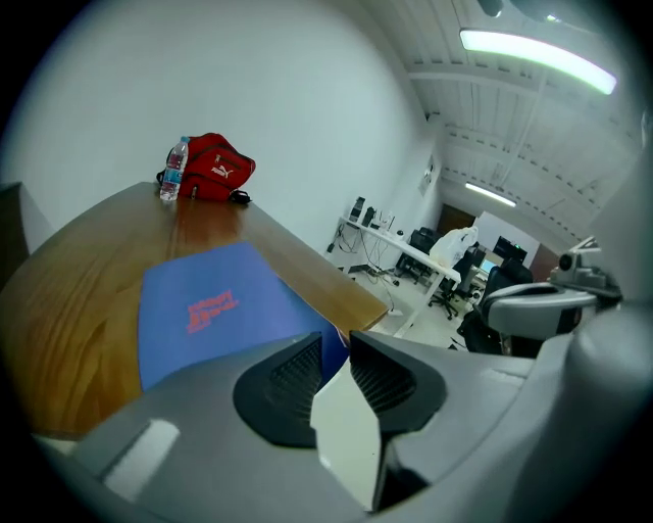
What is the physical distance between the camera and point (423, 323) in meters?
1.785

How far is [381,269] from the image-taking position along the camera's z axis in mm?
2674

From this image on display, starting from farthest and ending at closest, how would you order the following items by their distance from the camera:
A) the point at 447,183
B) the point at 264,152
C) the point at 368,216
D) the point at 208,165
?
1. the point at 447,183
2. the point at 368,216
3. the point at 264,152
4. the point at 208,165

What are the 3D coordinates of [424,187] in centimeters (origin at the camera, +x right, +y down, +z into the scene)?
(159.7, -121.8, 219.1)

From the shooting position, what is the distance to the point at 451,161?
2663 millimetres

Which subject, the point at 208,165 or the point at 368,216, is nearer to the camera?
the point at 208,165

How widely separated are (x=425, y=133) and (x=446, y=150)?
1.039 metres

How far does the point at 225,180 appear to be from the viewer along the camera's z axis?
52.7 centimetres

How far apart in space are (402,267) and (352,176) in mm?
2437

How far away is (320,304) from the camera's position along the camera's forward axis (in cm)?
21.9

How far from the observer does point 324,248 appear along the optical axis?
158.1 cm

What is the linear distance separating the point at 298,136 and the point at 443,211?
5572mm

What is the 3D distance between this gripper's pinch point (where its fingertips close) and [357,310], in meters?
0.135

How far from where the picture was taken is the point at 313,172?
1.043m

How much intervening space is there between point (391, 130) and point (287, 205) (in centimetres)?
143.2

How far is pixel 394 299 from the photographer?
202.5 cm

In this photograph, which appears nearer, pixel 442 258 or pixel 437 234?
pixel 442 258

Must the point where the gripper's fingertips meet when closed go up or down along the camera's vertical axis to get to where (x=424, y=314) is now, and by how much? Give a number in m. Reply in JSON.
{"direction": "down", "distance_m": 0.744}

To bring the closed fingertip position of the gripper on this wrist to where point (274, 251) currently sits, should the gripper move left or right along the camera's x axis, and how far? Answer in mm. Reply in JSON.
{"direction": "left", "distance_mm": 124}

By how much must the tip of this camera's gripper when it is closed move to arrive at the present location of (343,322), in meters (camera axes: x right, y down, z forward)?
(0.011, 0.031, 0.091)

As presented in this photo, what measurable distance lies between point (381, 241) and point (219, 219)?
6.675ft

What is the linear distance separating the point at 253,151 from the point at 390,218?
116.3 cm

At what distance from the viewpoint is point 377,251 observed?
220.8cm

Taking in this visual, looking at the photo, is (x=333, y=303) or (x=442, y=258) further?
(x=442, y=258)

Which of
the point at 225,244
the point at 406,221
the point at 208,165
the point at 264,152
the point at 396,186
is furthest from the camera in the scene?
the point at 406,221

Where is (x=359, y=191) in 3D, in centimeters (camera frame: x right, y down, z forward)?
(31.5, -71.2, 149.8)

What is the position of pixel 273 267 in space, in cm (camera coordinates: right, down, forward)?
(-9.8, 1.2, 26.5)
